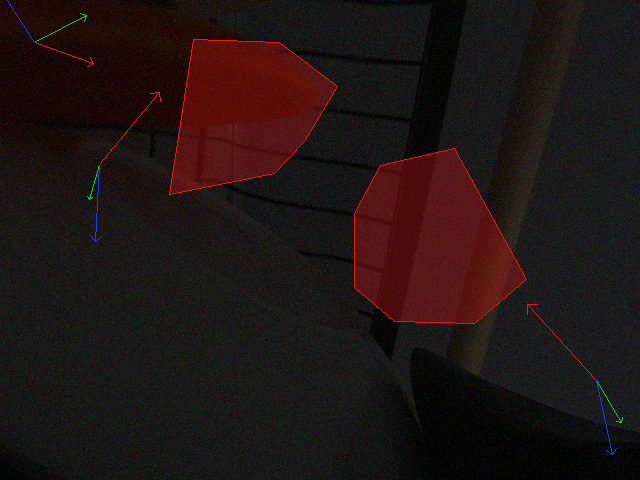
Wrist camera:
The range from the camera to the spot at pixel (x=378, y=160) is 31.3 cm.
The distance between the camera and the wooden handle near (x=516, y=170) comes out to 20.0 cm.
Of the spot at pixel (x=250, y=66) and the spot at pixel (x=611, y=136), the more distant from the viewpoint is the spot at pixel (x=611, y=136).
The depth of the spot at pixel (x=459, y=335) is 22.2 cm.
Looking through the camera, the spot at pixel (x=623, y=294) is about 25.8 cm away.
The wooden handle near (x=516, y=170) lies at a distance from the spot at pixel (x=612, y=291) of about 12.0 cm.
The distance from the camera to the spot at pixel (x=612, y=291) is 26.0 cm.
